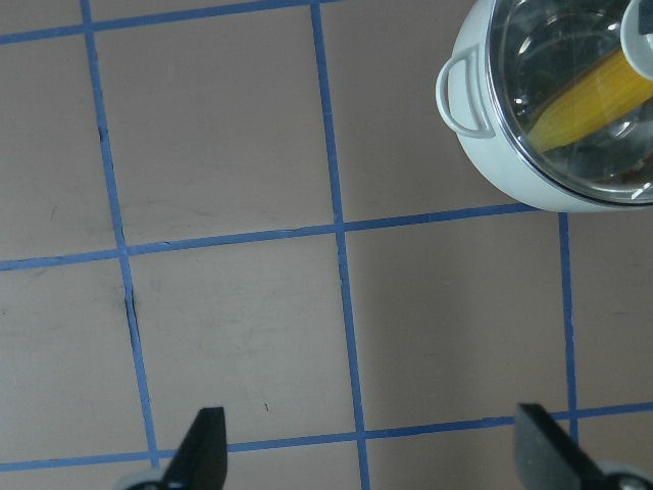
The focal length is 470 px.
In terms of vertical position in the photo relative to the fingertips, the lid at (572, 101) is further up.
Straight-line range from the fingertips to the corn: 0.39 metres.
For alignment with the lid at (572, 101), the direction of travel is right.
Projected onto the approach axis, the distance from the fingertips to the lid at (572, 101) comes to 0.27 metres.
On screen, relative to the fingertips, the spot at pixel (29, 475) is lower.
